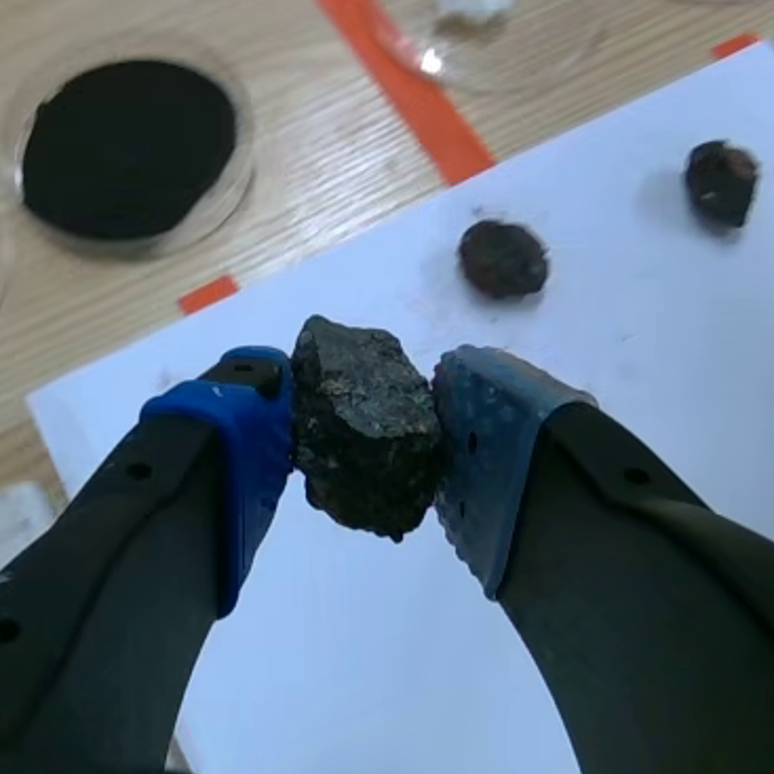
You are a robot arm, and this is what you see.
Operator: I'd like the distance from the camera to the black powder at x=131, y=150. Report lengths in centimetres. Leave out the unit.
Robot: 29.7
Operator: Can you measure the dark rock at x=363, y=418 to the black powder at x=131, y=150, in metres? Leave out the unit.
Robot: 0.198
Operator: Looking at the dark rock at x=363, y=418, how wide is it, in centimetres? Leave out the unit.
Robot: 2.4
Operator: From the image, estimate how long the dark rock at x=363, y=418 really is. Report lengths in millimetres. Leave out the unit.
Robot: 35
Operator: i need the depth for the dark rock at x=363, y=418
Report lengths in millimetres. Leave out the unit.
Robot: 136
